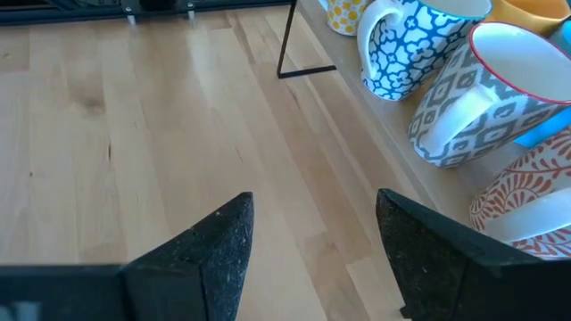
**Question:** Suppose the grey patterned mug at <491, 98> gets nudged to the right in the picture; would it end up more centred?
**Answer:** no

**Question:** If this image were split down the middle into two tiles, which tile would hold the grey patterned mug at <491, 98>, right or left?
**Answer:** right

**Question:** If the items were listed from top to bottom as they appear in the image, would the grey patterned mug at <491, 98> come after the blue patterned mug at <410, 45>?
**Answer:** yes

